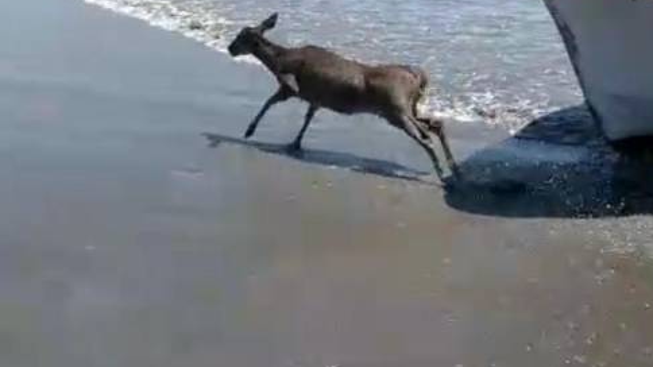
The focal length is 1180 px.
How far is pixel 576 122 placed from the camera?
8.85 m

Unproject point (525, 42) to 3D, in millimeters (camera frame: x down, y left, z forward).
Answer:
(-1369, -1931, 11470)

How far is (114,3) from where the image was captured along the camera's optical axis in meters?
14.1

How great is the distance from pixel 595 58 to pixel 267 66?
2368 millimetres

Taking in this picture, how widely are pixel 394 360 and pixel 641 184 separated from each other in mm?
3342

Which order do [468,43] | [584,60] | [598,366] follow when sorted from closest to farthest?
[598,366], [584,60], [468,43]

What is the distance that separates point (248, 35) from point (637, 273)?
4.02 meters

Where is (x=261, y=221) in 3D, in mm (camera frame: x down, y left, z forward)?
(210, 358, 6452)

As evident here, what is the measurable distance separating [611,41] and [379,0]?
7043 mm

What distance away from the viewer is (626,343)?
4945 millimetres

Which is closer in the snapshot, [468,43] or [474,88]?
[474,88]

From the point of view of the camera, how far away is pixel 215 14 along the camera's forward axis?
43.0 ft

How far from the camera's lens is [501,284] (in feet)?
18.4

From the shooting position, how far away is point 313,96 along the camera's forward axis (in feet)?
26.9

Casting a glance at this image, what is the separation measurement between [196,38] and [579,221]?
584cm

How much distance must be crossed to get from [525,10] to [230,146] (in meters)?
6.50

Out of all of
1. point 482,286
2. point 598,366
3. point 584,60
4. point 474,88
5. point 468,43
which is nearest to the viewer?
point 598,366

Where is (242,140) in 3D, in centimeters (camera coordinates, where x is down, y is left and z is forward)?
(-29, 58, 814)

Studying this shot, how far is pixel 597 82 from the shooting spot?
8064mm

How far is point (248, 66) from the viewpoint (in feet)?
34.2

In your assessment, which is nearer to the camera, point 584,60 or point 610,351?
point 610,351

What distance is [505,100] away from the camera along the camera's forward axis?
9283 mm
